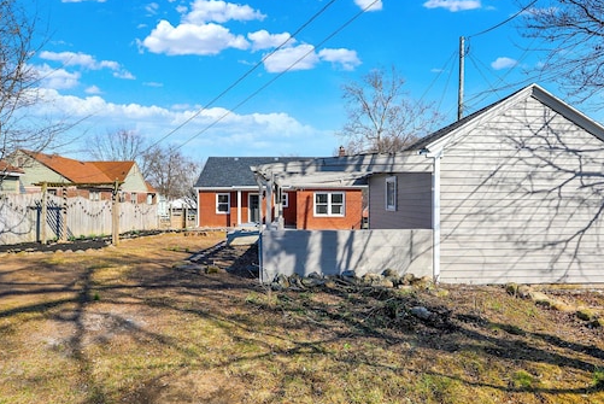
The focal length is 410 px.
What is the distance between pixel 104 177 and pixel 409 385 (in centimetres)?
3360

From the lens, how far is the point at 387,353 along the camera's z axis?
466cm

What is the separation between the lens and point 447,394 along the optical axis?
379 centimetres

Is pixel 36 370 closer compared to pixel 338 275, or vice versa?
pixel 36 370

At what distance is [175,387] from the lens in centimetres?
385

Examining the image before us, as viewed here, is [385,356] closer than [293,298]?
Yes

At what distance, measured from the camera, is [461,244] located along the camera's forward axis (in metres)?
8.63

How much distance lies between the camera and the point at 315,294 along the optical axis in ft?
24.6

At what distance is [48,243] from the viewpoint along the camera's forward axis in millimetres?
14182

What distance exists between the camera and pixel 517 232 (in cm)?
869

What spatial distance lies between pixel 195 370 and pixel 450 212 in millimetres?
6265

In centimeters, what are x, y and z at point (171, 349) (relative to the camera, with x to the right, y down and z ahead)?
(-149, 168, 474)

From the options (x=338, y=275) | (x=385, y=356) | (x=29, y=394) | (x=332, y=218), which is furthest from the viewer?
(x=332, y=218)

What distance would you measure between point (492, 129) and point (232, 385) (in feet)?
24.4

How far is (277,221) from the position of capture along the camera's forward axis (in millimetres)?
11357

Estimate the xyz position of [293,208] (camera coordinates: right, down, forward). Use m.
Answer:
(-0.47, 0.34, 23.29)

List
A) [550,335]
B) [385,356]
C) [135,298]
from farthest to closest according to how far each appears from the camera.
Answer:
[135,298]
[550,335]
[385,356]

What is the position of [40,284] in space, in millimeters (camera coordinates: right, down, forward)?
(-4903, 1538, 7779)

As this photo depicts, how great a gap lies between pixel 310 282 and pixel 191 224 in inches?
740

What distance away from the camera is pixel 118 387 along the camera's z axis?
3833 millimetres

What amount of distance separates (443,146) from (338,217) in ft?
44.3

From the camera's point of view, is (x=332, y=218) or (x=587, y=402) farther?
(x=332, y=218)

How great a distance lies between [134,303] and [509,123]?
806 centimetres
